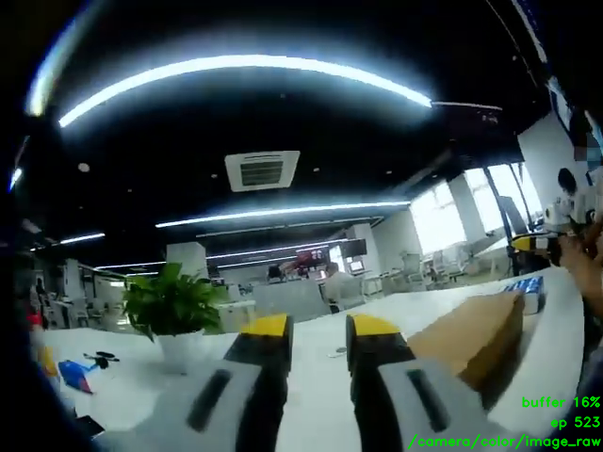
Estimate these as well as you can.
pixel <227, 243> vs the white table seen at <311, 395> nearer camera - the white table seen at <311, 395>
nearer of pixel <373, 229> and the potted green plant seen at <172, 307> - the potted green plant seen at <172, 307>
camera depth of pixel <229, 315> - 2.74 metres
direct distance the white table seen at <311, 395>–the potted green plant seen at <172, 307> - 0.40 metres
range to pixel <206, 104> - 1.50 metres
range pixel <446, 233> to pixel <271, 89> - 4.80 metres
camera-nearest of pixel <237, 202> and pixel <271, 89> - pixel <271, 89>
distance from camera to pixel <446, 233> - 4.23 metres
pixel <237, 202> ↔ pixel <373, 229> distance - 3.61 metres
